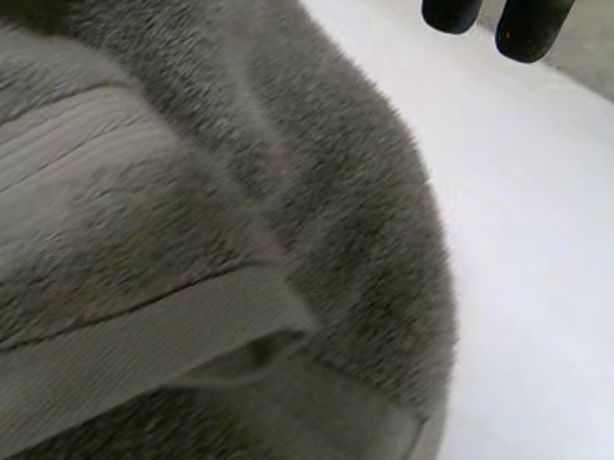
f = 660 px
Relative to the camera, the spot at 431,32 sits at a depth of 632 millimeters.
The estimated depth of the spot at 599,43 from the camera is 646 millimeters.
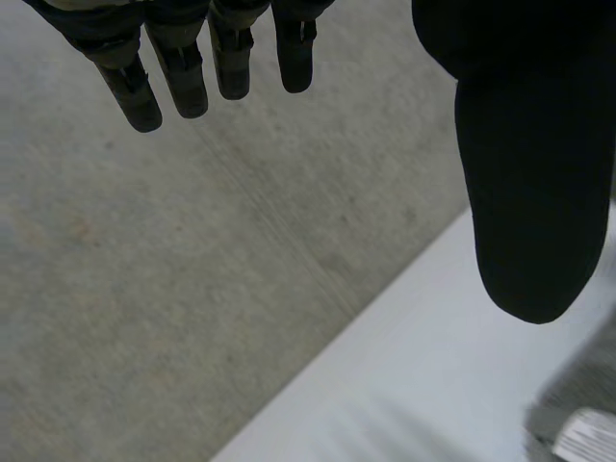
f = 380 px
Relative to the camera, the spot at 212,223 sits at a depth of 628 millimeters.
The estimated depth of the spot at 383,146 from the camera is 727 millimeters.
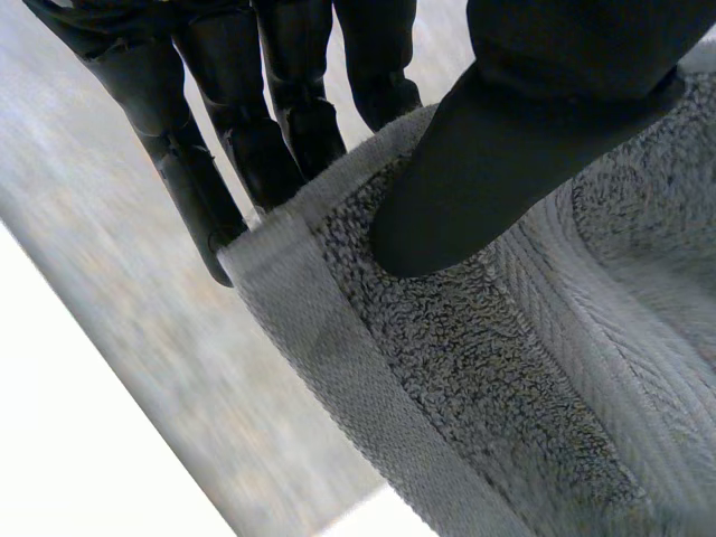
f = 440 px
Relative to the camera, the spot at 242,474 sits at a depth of 663 millimeters.
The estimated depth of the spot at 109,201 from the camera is 627 millimeters.
